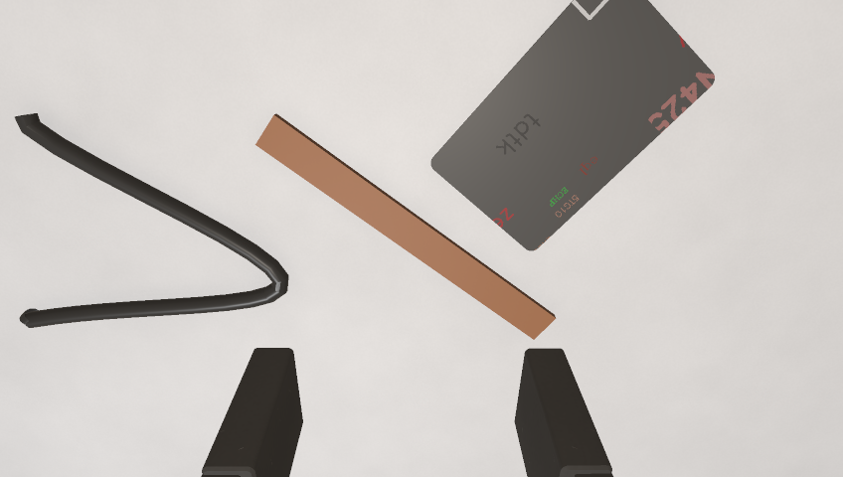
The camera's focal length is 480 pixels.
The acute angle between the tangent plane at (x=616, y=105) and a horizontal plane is 0 degrees.
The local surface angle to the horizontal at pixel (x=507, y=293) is 0 degrees.
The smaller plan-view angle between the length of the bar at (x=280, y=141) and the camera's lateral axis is 37 degrees.
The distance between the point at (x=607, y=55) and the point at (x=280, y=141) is 115 mm.
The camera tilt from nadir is 23 degrees.
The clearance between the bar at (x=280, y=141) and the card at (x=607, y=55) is 15 mm.
